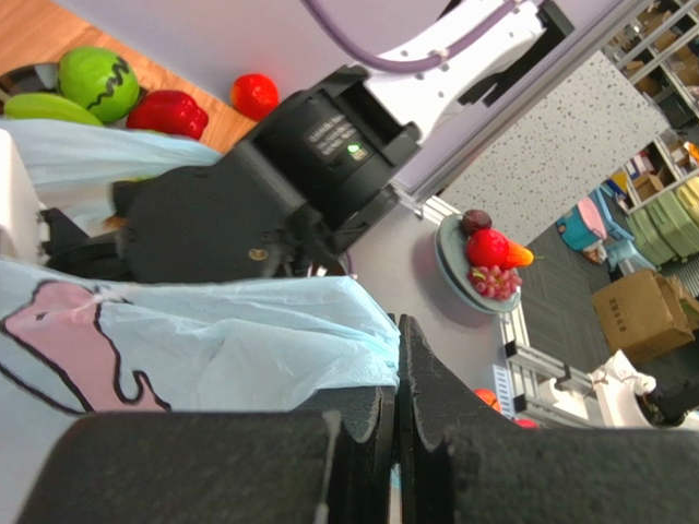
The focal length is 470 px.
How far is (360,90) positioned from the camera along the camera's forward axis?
0.881 ft

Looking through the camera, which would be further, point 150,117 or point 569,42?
point 569,42

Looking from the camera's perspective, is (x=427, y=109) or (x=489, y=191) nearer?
(x=427, y=109)

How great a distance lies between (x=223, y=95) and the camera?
0.833 metres

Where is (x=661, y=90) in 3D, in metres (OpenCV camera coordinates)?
(3.013, -1.668, 4.237)

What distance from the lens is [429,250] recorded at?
89.2cm

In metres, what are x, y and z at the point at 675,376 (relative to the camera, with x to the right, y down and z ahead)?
(2.468, 0.866, 3.293)

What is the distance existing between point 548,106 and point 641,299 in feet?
5.544

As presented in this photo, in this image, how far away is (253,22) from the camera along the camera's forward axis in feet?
2.432

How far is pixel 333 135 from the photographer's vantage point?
253mm

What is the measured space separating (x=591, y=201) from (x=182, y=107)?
3751mm

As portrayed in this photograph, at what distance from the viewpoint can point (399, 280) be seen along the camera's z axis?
2.599 feet

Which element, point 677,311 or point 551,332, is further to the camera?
point 677,311

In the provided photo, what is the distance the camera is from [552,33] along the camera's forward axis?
359 mm

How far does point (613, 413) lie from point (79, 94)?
39.82 inches

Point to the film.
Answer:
(201, 349)

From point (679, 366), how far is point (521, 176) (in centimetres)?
227.0

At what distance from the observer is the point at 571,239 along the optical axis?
11.499 feet
